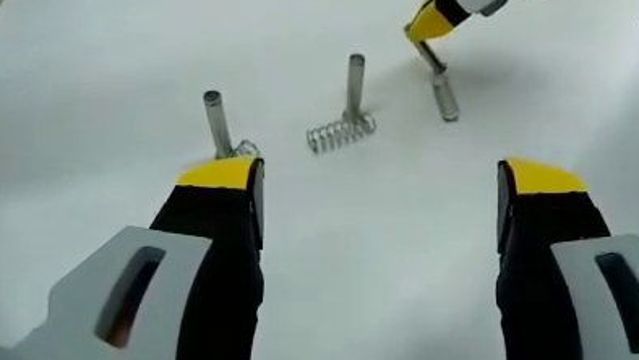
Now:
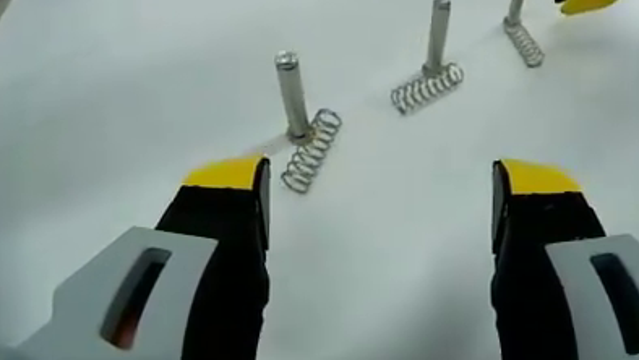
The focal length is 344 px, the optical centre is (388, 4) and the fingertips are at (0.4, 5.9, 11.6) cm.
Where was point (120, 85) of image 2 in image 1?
[95, 96]
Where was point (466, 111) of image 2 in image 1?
[379, 156]
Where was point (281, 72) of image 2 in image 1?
[207, 106]
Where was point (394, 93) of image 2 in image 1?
[310, 134]
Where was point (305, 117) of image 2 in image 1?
[230, 145]
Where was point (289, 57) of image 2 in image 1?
[214, 95]
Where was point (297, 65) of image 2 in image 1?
[220, 102]
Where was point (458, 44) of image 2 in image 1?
[378, 95]
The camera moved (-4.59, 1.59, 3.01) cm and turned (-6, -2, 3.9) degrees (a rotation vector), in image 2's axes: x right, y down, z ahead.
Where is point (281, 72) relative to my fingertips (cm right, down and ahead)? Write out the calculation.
Same point in image 1: (207, 106)
Lens distortion: too large to triangulate
Depth ≈ 15.8 cm
Right of the camera ≈ -5.2 cm
Down from the camera ≈ 3.3 cm
From the fingertips = (right, down, depth) − fingertips = (-5.2, 3.3, 15.8) − (0.4, 5.9, 11.6) = (-5.6, -2.6, 4.2) cm
Would closing now pinch that exact spot? no
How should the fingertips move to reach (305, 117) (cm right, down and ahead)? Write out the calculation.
Same point in image 1: (230, 145)
Lens distortion: too large to triangulate
Depth ≈ 17.9 cm
Right of the camera ≈ -4.6 cm
Down from the camera ≈ 6.2 cm
From the fingertips = (right, down, depth) − fingertips = (-4.6, 6.2, 17.9) − (0.4, 5.9, 11.6) = (-5.0, 0.3, 6.3) cm
Would closing now pinch that exact spot? no
